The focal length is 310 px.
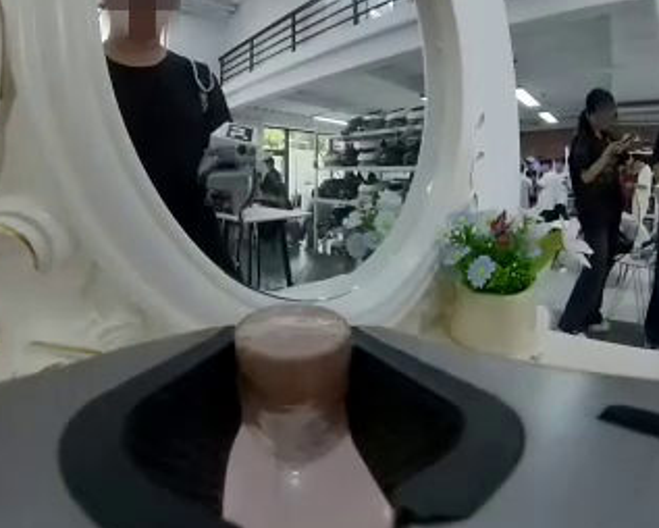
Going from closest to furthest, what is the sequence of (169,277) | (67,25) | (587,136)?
(67,25) < (169,277) < (587,136)

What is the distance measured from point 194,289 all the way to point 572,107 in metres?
7.06

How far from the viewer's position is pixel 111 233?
5.88 inches

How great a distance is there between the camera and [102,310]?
0.16 m

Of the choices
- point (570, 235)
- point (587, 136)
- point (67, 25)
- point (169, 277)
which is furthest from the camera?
point (587, 136)

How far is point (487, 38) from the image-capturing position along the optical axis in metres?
0.54

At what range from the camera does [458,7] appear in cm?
36.2

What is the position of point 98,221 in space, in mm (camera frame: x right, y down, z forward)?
(-123, -17, 143)

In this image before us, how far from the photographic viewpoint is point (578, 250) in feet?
1.22

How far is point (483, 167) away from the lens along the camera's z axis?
526mm

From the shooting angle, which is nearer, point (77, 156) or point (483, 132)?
point (77, 156)

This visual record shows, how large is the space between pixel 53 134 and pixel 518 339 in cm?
50.9

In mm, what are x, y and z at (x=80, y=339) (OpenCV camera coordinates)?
(-138, 52, 153)

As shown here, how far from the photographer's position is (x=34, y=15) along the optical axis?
82 mm

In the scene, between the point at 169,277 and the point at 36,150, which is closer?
the point at 36,150

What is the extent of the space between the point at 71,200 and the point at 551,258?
0.52 metres

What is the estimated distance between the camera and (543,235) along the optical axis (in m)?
0.39

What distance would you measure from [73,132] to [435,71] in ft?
1.57

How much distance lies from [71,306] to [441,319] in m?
0.44

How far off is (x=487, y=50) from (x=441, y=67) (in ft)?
0.86

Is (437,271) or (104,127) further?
(437,271)

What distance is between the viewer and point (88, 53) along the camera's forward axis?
0.359ft

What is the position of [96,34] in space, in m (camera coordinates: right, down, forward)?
(-0.124, -0.114, 0.109)
